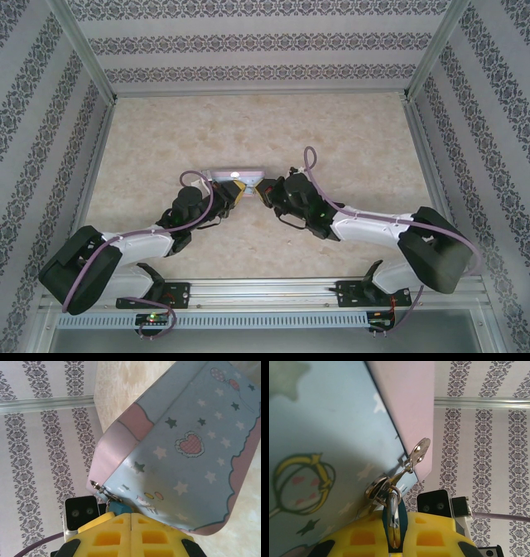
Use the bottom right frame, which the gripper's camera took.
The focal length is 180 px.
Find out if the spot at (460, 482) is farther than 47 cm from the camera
yep
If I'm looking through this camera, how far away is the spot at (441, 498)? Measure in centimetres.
roughly 21.8 cm
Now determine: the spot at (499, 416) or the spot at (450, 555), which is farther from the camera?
the spot at (499, 416)
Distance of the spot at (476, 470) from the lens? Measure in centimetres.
roughly 73.9 cm
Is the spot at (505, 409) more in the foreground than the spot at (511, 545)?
nope
